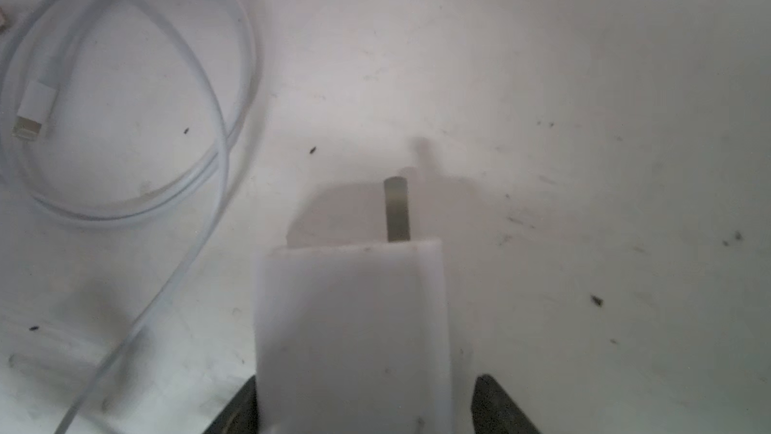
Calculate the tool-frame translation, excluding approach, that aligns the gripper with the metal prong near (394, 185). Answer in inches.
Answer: right 0.3 in / up 1.8 in
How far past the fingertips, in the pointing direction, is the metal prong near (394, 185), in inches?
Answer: 1.4 in
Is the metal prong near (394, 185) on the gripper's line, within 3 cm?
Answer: no
